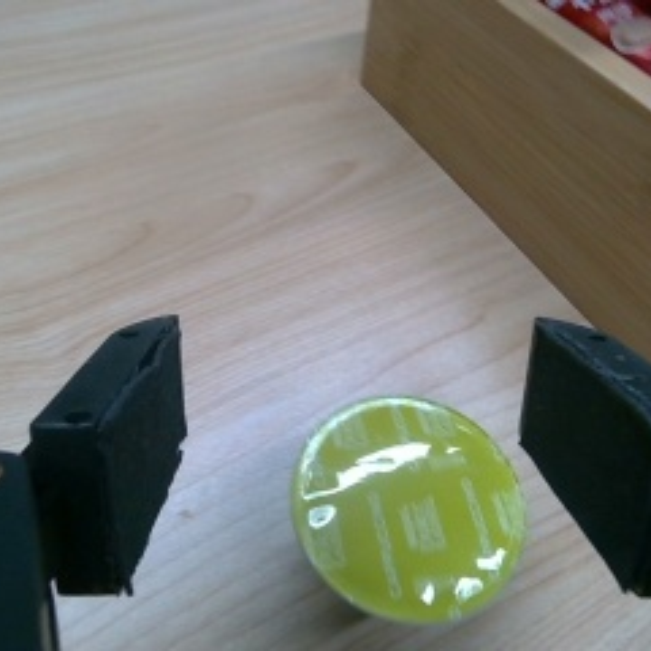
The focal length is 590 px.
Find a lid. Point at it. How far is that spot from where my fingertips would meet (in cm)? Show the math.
Where the fingertips would meet: pixel (348, 365), depth ≈ 11.4 cm
Lid: pixel (408, 508), depth ≈ 13.1 cm
Ahead = object depth - fingertip depth = 13.1 - 11.4 = 1.7 cm
Right of the fingertips ≈ 1.5 cm
Down from the fingertips ≈ 3.3 cm
Distance = √(ahead² + right² + down²) = √(1.7² + 1.5² + 3.3²) = 4.0 cm
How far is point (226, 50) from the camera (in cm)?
31.2
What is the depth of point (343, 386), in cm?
19.3
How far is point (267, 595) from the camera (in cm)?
15.5
